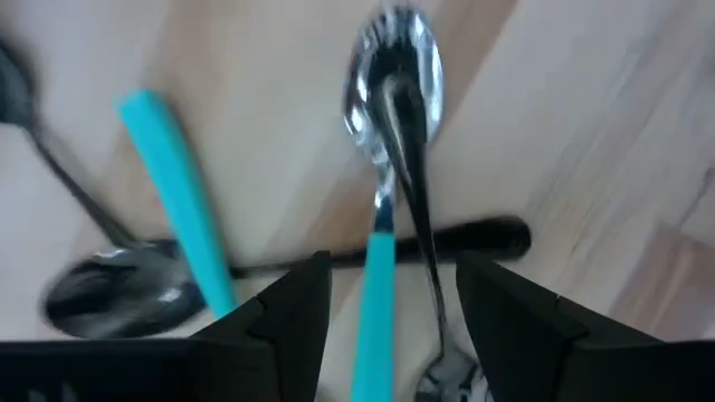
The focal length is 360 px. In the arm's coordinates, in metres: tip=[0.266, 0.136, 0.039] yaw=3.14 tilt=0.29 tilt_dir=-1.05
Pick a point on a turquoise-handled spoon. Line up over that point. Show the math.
Turquoise-handled spoon: pixel (380, 279)
Where the gripper would land: (401, 239)
Error right in the picture: about -0.007 m
Error up in the picture: about -0.015 m
Picture right, in the arm's axes = (cos(yaw), sin(yaw)) = (cos(3.14), sin(3.14)) = (-1.000, 0.002)
Picture up, in the arm's axes = (-sin(yaw), cos(yaw)) = (-0.002, -1.000)
Move = error right * picture right + error up * picture up = -0.007 * (-1.000, 0.002) + (-0.015) * (-0.002, -1.000) = (0.007, 0.015) m
New position = tip + move = (0.266, 0.136) + (0.007, 0.015) = (0.273, 0.151) m
Distance to move = sqrt(0.007^2 + 0.015^2) = 0.017 m
Lined up to begin with (within 0.02 m)? 0.017 < 0.02, so yes
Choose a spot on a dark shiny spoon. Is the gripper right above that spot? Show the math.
Dark shiny spoon: pixel (416, 190)
Where the gripper would land: (401, 239)
Error right in the picture: about 0.007 m
Error up in the picture: about 0.021 m
Picture right, in the arm's axes = (cos(yaw), sin(yaw)) = (cos(3.14), sin(3.14)) = (-1.000, 0.002)
Picture up, in the arm's axes = (-sin(yaw), cos(yaw)) = (-0.002, -1.000)
Move = error right * picture right + error up * picture up = 0.007 * (-1.000, 0.002) + 0.021 * (-0.002, -1.000) = (-0.007, -0.021) m
New position = tip + move = (0.266, 0.136) + (-0.007, -0.021) = (0.259, 0.115) m
Distance to move = sqrt((-0.007)^2 + (-0.021)^2) = 0.022 m
Lined up (within 0.02 m)? 0.022 >= 0.02, so no
